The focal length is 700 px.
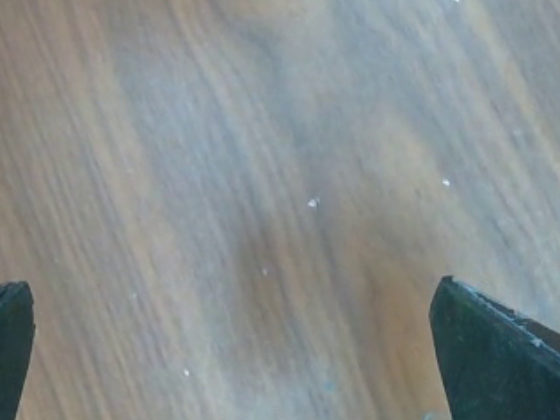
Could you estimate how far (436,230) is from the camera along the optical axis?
0.809 ft

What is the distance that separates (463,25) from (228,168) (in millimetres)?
97

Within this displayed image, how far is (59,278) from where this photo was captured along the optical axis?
269 millimetres

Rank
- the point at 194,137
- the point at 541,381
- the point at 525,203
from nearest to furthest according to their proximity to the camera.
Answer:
the point at 541,381 < the point at 525,203 < the point at 194,137

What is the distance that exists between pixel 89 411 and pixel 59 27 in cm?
15.1

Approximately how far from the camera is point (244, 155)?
25.9cm

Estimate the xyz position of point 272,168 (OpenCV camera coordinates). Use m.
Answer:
(-0.003, -0.015, 0.257)

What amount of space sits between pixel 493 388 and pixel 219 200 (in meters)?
0.158

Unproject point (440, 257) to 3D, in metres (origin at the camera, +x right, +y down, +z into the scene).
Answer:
(0.055, 0.016, 0.246)

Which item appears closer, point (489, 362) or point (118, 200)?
point (489, 362)

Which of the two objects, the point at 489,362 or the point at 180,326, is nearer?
the point at 489,362

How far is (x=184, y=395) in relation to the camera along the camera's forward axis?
25.9 cm

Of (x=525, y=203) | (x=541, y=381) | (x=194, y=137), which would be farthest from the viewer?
(x=194, y=137)

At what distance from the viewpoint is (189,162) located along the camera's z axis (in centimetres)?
26.2

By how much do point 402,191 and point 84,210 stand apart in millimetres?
121

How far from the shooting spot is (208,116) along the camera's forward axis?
0.262m

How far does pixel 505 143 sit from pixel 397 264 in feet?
0.182

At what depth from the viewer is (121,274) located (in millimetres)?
265

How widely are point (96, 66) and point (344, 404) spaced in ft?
0.518

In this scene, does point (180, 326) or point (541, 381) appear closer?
point (541, 381)

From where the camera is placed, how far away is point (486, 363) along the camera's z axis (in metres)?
0.119

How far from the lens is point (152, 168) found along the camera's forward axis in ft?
0.868

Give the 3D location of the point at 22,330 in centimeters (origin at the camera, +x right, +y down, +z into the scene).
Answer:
(-5.3, 2.5, 14.0)
